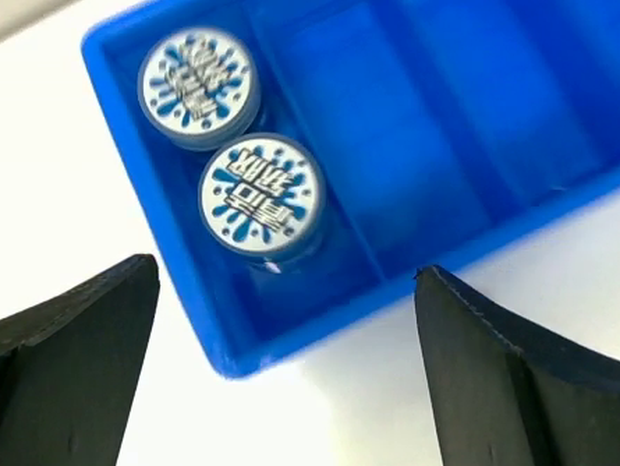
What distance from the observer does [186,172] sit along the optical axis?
31.5cm

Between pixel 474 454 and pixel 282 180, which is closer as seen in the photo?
pixel 474 454

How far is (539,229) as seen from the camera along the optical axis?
0.839 ft

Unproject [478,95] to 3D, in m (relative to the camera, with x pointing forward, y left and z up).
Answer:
(0.353, -0.110, 0.089)

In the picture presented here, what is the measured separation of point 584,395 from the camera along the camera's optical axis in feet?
0.200

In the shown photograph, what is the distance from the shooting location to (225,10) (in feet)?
1.005

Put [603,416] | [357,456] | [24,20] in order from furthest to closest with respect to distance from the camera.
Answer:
1. [24,20]
2. [357,456]
3. [603,416]

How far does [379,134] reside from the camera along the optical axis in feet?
1.152

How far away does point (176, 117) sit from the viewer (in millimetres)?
285

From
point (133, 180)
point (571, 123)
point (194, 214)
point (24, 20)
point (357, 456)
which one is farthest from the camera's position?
point (24, 20)

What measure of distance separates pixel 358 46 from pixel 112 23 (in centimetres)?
15.9

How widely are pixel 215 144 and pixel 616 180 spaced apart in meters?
0.200

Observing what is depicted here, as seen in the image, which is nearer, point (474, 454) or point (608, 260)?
point (474, 454)

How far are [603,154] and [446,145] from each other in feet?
0.311

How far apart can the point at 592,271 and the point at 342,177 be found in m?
0.164

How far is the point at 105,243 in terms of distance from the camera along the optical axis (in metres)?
0.352

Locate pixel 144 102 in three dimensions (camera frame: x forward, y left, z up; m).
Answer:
(0.288, 0.088, 0.069)

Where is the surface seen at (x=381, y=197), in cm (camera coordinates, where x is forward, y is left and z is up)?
(34.4, -4.4, 2.3)

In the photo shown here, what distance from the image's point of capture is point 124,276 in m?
0.128

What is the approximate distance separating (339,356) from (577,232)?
0.166 metres

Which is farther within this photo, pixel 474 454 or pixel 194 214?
pixel 194 214

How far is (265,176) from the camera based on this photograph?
0.906ft

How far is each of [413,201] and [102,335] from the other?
0.256 metres
